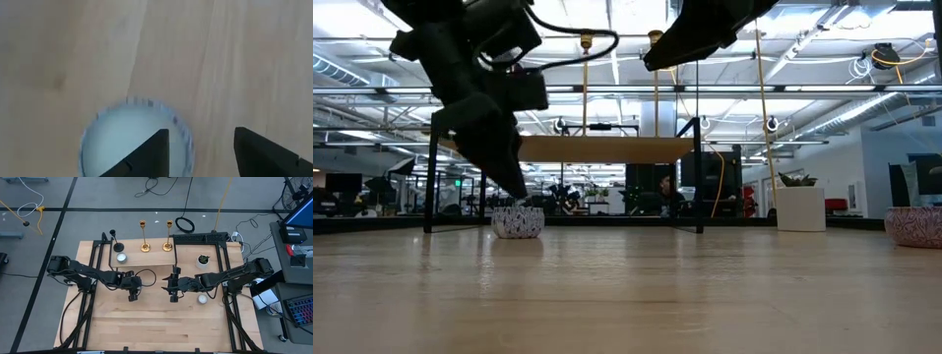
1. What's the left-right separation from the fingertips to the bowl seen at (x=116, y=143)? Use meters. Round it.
0.04m to the left
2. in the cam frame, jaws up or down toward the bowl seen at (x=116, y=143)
Down
